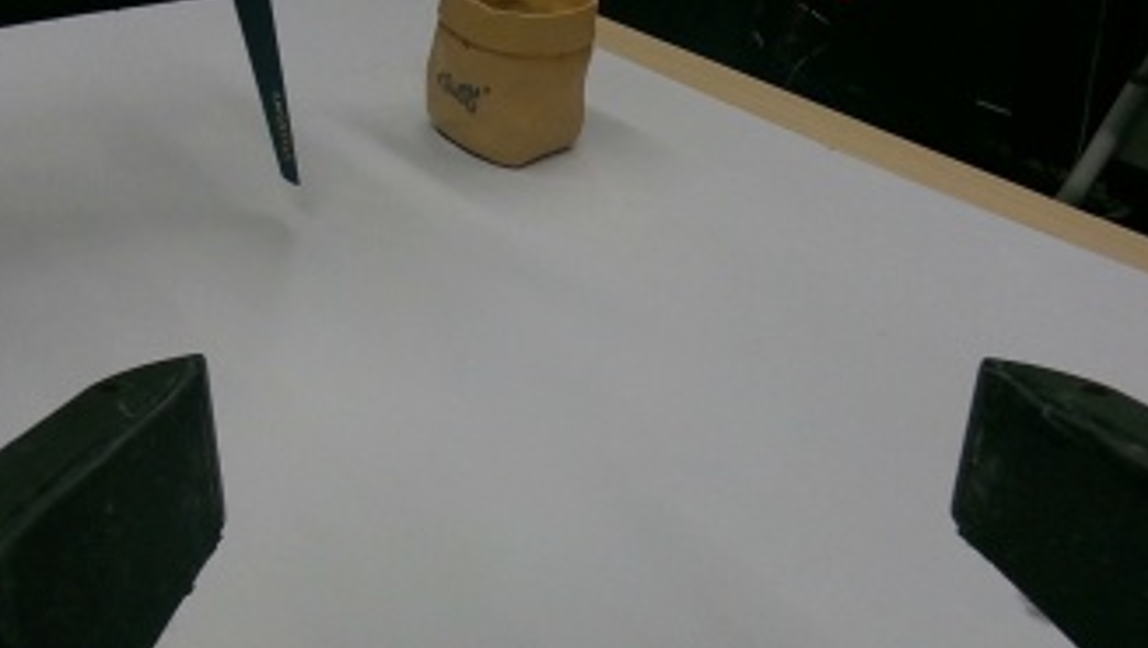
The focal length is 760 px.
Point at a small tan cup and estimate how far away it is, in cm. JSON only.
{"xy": [512, 33], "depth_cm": 33.8}
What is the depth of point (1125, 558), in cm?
7.0
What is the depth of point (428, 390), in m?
0.258
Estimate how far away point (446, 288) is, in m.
0.302
